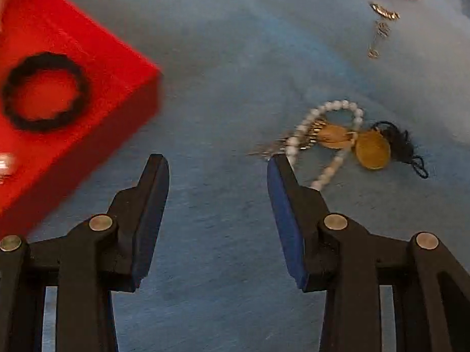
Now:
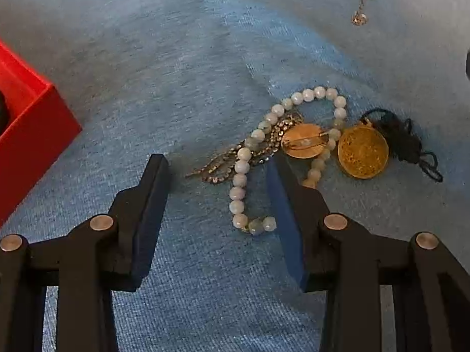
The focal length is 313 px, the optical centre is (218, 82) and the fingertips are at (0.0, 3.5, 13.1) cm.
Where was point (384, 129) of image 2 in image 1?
[389, 137]
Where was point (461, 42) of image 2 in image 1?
[451, 81]
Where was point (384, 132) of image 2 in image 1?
[389, 139]
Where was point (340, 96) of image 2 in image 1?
[359, 109]
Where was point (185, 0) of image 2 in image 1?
[241, 16]
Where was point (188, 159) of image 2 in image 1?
[249, 142]
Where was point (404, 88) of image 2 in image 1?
[404, 109]
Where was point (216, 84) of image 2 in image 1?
[268, 88]
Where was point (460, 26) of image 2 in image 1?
[451, 69]
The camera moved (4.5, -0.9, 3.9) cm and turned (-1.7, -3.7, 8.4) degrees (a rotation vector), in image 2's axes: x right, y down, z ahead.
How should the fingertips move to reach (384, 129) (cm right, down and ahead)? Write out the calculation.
Same point in image 1: (389, 137)
Lens distortion: too large to triangulate
Depth by eye ≈ 12.6 cm
Right of the camera ≈ 7.5 cm
Down from the camera ≈ 2.1 cm
Offset = (right, down, depth) - fingertips = (7.5, 2.1, 12.6) - (0.0, 3.5, 13.1) = (7.5, -1.4, -0.5) cm
Between the fingers? no
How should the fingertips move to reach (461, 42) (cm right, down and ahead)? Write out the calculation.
Same point in image 1: (451, 81)
Lens distortion: too large to triangulate
Depth by eye ≈ 16.7 cm
Right of the camera ≈ 16.8 cm
Down from the camera ≈ -2.8 cm
Offset = (right, down, depth) - fingertips = (16.8, -2.8, 16.7) - (0.0, 3.5, 13.1) = (16.8, -6.3, 3.6) cm
Between the fingers? no
